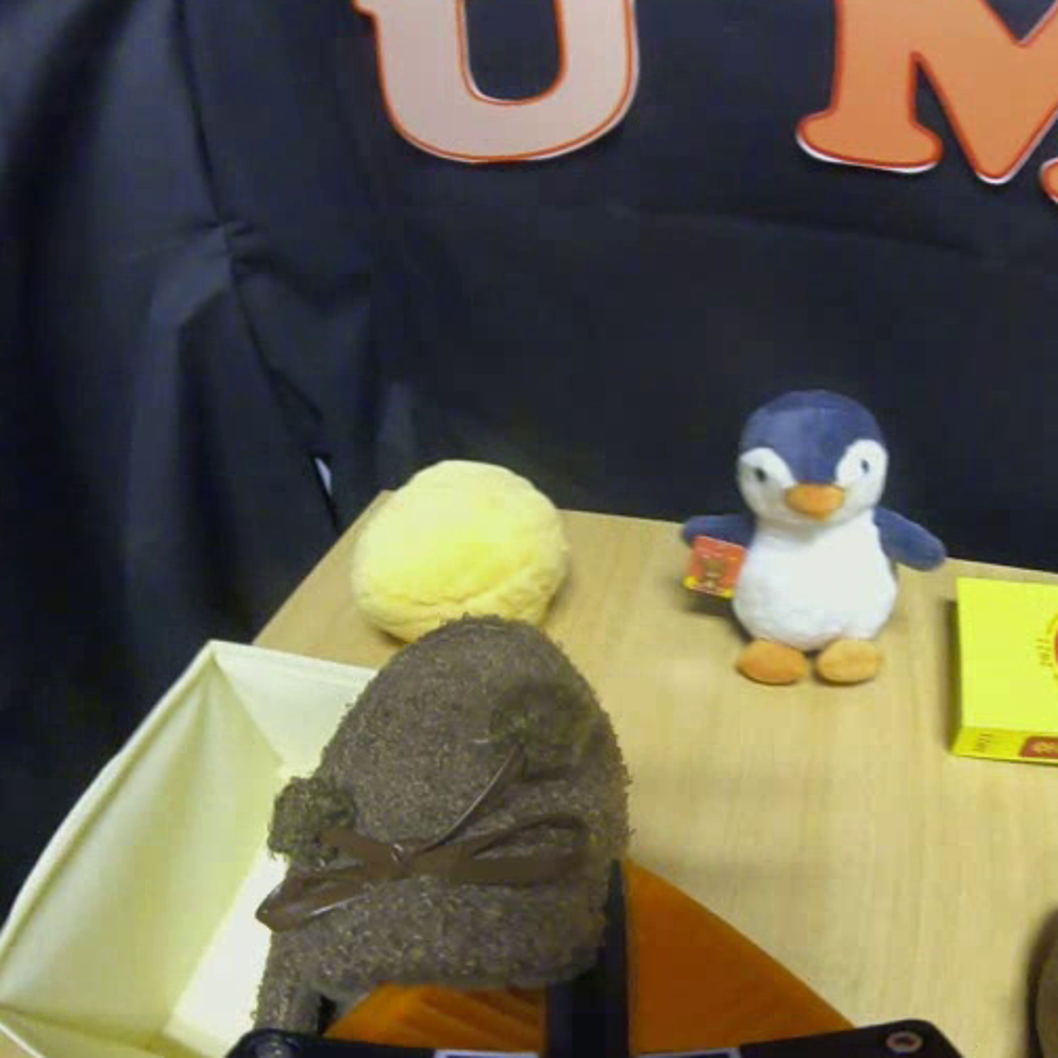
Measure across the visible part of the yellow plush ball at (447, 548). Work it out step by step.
Real span ≈ 16.0 cm
Edges: (351, 563), (563, 531)
Span in pixels = √((563 - 351)² + (563 - 531)²) = 214 px
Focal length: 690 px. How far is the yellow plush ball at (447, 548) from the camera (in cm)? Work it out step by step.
Distance = focal length · real span / span in pixels = 690 · 16.0 / 214 = 51.6 cm
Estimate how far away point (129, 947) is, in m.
0.255
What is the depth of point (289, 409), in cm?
82.8
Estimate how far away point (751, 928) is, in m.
0.344
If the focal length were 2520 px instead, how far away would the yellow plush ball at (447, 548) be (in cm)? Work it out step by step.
Distance = focal length · real span / span in pixels = 2520 · 16.0 / 214 = 188.4 cm
